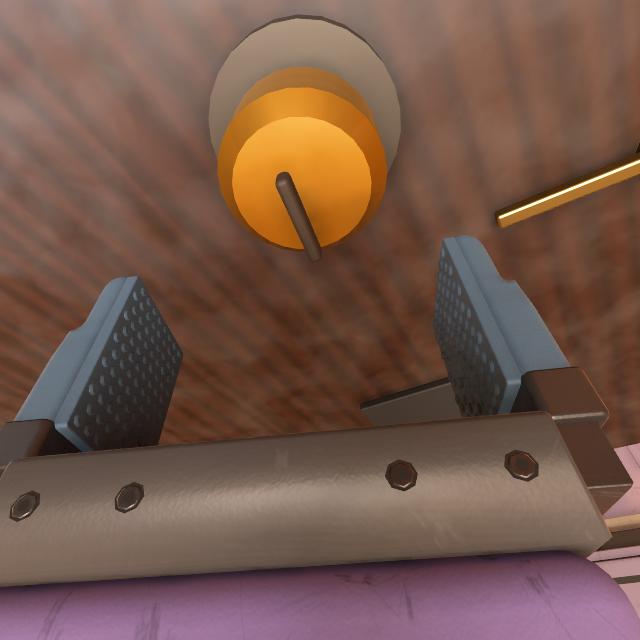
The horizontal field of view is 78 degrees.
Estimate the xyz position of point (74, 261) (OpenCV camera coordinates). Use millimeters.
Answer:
(-163, -39, 262)

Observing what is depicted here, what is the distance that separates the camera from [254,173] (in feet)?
0.491

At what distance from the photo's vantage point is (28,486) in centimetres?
6.7

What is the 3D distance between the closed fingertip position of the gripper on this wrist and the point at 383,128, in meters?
0.115

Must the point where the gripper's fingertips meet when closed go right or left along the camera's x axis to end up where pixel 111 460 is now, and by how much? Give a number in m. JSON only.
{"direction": "left", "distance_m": 0.028}

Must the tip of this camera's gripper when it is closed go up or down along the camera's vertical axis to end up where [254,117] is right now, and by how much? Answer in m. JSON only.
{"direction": "up", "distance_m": 0.066}

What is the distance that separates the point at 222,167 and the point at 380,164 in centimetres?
6.1

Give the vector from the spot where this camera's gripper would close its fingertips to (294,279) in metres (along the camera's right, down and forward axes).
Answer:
(-0.010, -0.022, 0.143)

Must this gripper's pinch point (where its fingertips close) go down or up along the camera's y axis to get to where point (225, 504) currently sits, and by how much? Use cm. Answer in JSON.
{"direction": "down", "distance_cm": 3.4}

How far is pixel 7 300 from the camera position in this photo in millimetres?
286

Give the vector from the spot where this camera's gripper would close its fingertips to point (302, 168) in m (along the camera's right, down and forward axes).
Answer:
(0.001, -0.051, 0.017)

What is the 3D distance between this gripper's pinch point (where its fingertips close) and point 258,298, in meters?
0.159

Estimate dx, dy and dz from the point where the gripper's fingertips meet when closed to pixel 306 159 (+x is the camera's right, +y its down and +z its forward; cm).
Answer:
(0.3, -5.3, 1.5)

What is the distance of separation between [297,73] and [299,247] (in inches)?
2.60

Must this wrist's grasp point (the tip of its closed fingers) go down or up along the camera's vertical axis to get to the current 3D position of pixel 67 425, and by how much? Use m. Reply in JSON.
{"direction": "down", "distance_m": 0.028}

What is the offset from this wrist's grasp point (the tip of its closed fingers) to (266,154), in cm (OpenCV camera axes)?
(-1.2, -5.5, 1.4)

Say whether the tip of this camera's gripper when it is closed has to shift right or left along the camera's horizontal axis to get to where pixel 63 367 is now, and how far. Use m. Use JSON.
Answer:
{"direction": "left", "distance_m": 0.054}

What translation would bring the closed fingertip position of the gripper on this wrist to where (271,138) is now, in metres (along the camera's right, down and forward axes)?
(-0.010, -0.059, 0.010)

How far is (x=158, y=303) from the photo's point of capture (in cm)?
28.8

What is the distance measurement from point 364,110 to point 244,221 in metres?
0.063
